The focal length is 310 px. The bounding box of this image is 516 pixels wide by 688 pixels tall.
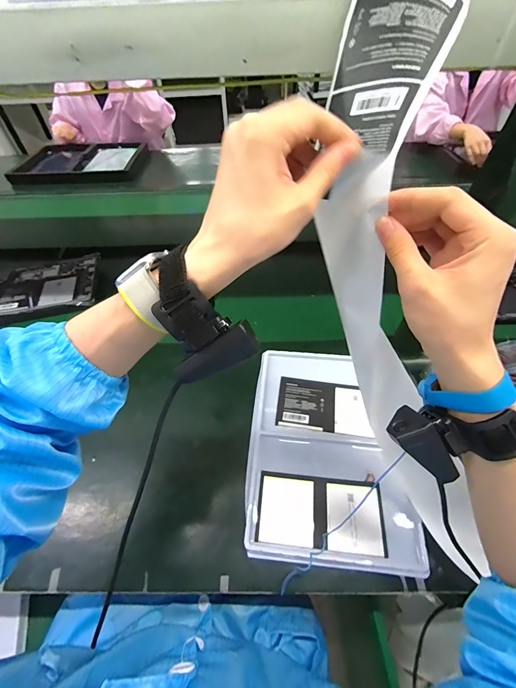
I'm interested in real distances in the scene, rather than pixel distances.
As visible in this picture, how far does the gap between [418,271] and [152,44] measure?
305 mm

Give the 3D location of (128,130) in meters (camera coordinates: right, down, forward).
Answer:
(-0.567, -0.935, 1.340)

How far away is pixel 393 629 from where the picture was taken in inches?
25.99

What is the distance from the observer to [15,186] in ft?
3.493

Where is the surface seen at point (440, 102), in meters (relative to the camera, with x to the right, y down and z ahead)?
(0.671, -0.886, 1.125)

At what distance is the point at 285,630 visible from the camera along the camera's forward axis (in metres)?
0.425

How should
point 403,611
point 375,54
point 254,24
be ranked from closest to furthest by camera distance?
point 375,54 → point 254,24 → point 403,611

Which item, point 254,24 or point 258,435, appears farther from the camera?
point 258,435

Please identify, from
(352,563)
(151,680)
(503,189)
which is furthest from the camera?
(352,563)

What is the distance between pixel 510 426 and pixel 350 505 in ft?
0.941

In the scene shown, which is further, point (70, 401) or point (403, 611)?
point (403, 611)

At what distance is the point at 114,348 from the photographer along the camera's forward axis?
23.1 cm

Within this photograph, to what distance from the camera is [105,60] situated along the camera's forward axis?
281 mm

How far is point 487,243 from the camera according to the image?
197 millimetres

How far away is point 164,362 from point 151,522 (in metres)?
0.255

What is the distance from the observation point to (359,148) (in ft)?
0.722

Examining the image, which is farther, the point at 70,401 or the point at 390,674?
the point at 390,674

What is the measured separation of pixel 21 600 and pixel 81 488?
319mm

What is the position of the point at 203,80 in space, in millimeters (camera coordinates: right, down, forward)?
(-53, -253, 294)

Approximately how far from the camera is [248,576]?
40.0 cm

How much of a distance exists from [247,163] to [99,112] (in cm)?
154.4

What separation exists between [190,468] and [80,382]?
1.060 ft

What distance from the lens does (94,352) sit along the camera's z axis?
226mm
